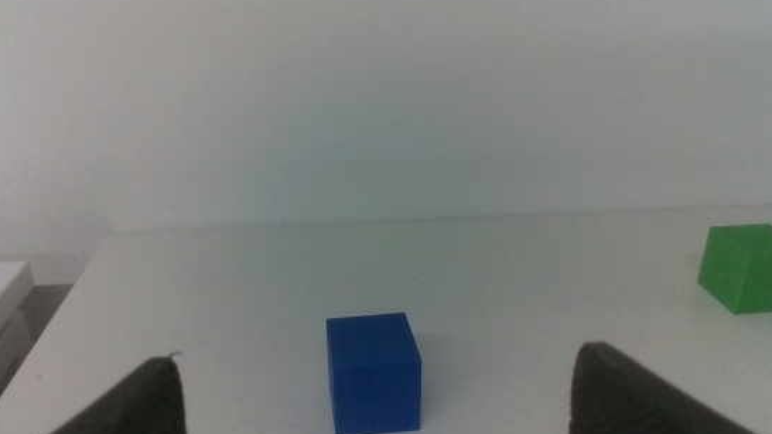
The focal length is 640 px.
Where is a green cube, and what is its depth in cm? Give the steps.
Pixel: (751, 267)
Opposite edges: (752, 225), (752, 313)
Span in the image = 313 − 225 = 88 px
Real span ≈ 6.7 cm
Depth = focal length × real span / span in the image = 640 × 6.7 / 88 = 48.7 cm
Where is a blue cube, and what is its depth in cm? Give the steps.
Pixel: (371, 372)
Opposite edges: (370, 316), (381, 433)
Span in the image = √((381 − 370)² + (433 − 316)²) = 118 px
Real span ≈ 6.8 cm
Depth = focal length × real span / span in the image = 640 × 6.8 / 118 = 36.9 cm
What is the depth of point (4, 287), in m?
0.546
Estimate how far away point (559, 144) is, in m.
0.619
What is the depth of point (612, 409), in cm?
10.0
